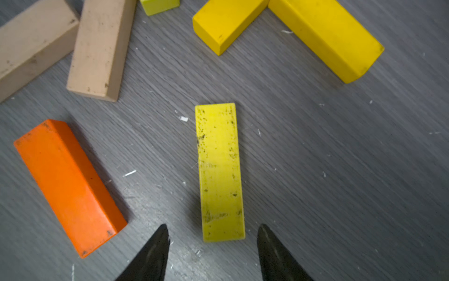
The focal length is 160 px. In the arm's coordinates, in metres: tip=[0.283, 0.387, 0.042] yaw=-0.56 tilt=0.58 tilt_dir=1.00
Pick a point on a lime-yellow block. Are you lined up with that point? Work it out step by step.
Lime-yellow block: pixel (217, 138)
Going straight down, the gripper lands at: (218, 224)
Gap right in the picture ≈ -0.001 m
Gap up in the picture ≈ 0.055 m
Picture right, in the arm's axes = (cos(yaw), sin(yaw)) = (cos(-0.56), sin(-0.56)) = (0.847, -0.531)
Picture up, in the arm's axes = (-sin(yaw), cos(yaw)) = (0.531, 0.847)
Move = gap right × picture right + gap up × picture up = -0.001 × (0.847, -0.531) + 0.055 × (0.531, 0.847) = (0.028, 0.047) m
Goal = tip + move = (0.283, 0.387) + (0.028, 0.047) = (0.311, 0.434) m
Distance to move = √(0.028² + 0.047²) = 0.055 m
Lined up (within 0.02 m)? 0.055 ≥ 0.02, so no
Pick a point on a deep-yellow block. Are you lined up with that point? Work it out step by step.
Deep-yellow block: pixel (223, 18)
Going straight down, the gripper lands at: (218, 224)
Gap right in the picture ≈ 0.002 m
Gap up in the picture ≈ 0.137 m
Picture right, in the arm's axes = (cos(yaw), sin(yaw)) = (cos(-0.56), sin(-0.56)) = (0.847, -0.531)
Picture up, in the arm's axes = (-sin(yaw), cos(yaw)) = (0.531, 0.847)
Move = gap right × picture right + gap up × picture up = 0.002 × (0.847, -0.531) + 0.137 × (0.531, 0.847) = (0.074, 0.115) m
Goal = tip + move = (0.283, 0.387) + (0.074, 0.115) = (0.357, 0.502) m
Distance to move = √(0.074² + 0.115²) = 0.137 m
Lined up (within 0.02 m)? 0.137 ≥ 0.02, so no
